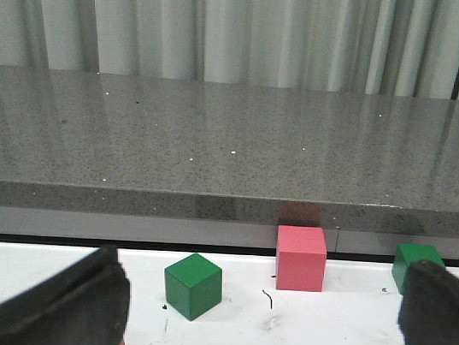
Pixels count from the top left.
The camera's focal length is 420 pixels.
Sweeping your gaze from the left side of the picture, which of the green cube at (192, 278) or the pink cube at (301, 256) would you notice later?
the pink cube
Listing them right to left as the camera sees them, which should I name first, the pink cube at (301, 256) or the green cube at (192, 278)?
the pink cube
